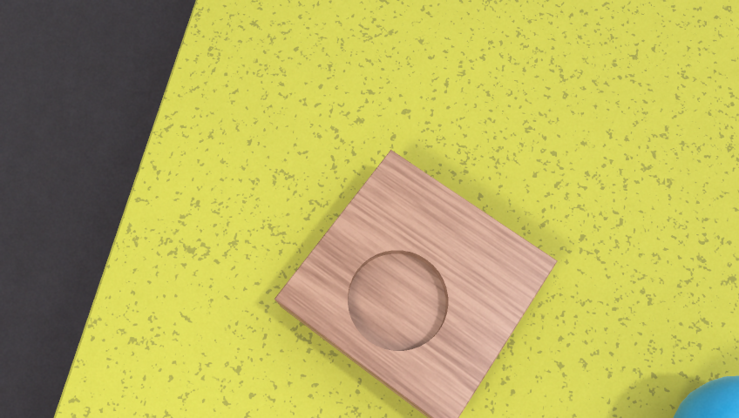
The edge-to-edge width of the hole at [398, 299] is 47 millimeters.
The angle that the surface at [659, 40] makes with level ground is 0°.
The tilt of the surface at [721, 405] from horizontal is 64°.
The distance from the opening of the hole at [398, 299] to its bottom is 7 millimeters.
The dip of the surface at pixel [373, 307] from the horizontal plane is 0°.
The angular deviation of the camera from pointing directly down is 18°.
